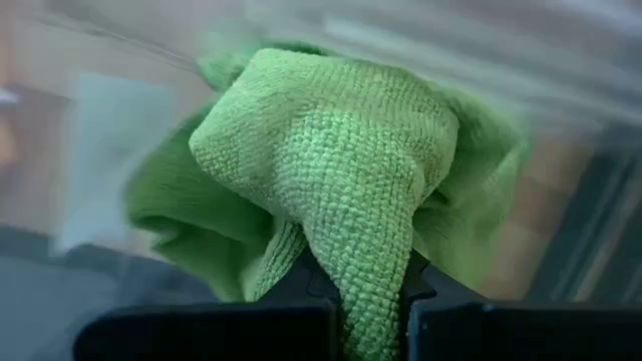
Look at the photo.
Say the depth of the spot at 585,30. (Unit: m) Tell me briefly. The depth of the spot at 585,30 is 0.215 meters.
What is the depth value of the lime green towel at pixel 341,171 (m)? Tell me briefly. The depth of the lime green towel at pixel 341,171 is 0.079 meters.
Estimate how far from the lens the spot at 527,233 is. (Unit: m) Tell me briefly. From the viewpoint of this photo, the spot at 527,233 is 0.250 meters away.
